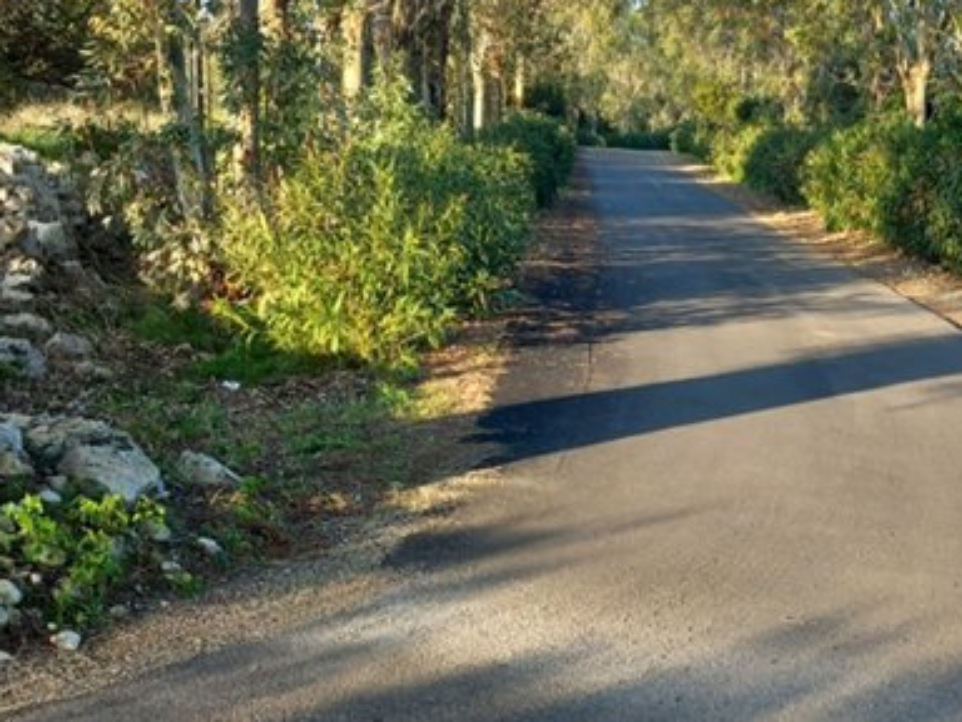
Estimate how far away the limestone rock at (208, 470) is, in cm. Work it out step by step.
Endpoints: (174, 466), (241, 480)
Actual span: about 36.0 cm
Apparent span = sqrt((241 - 174)^2 + (480 - 466)^2) = 68 px
Focal length: about 1300 px
Depth = focal length * actual span / apparent span = 1300 * 36.0 / 68 = 688.2 cm
